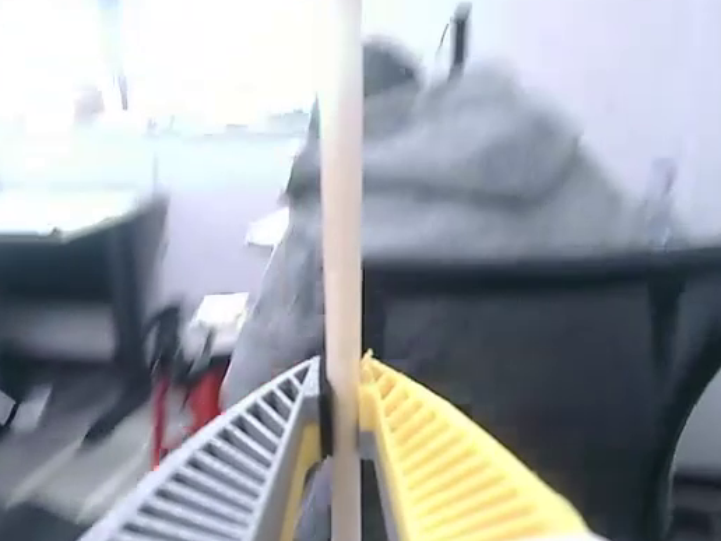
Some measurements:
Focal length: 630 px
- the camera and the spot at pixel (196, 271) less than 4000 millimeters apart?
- yes
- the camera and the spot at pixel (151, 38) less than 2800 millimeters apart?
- yes
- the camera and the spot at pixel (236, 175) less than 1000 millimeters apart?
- no
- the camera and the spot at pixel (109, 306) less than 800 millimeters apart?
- no
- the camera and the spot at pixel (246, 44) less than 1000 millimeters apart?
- no
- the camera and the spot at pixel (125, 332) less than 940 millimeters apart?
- no
